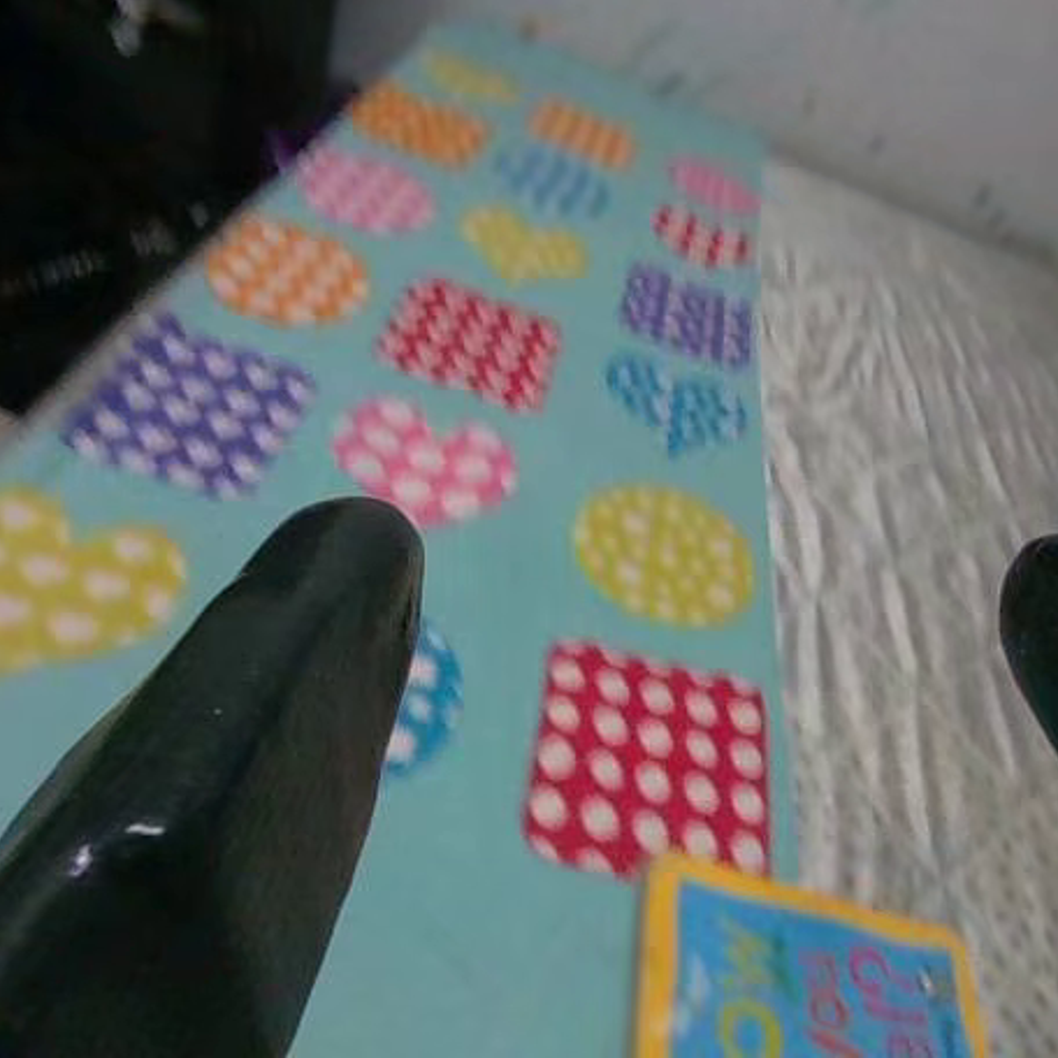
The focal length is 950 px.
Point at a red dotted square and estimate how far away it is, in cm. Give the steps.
Pixel: (653, 750)
Opposite edges: (535, 749), (766, 786)
Size in pixels = √((766 - 535)² + (786 - 749)²) = 234 px
True size ≈ 13.4 cm
Depth = focal length · true size / size in pixels = 950 · 13.4 / 234 = 54.4 cm
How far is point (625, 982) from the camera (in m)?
0.424
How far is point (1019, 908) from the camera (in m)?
0.543
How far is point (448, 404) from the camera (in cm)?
68.7
